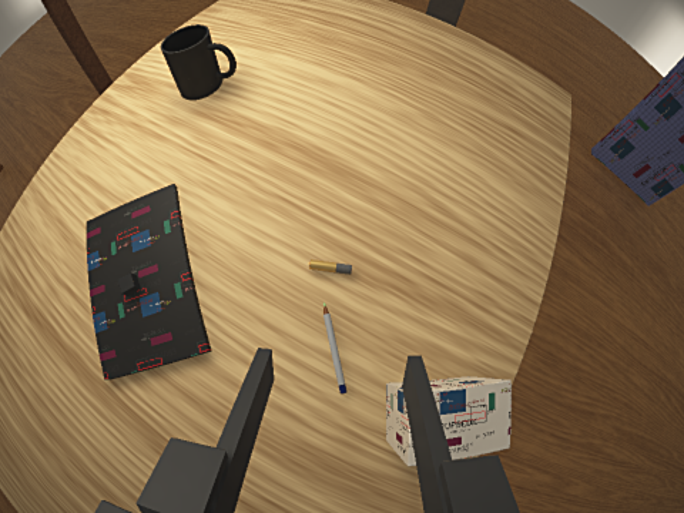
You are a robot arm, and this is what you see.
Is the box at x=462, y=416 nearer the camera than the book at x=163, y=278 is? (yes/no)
yes
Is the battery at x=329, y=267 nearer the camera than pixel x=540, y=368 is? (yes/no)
yes
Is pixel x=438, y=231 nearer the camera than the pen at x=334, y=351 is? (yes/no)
no
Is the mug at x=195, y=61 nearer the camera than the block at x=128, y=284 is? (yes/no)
no
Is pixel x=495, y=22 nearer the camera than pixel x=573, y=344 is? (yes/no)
no
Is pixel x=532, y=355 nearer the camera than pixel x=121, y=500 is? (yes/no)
no
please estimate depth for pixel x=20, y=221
0.323 meters
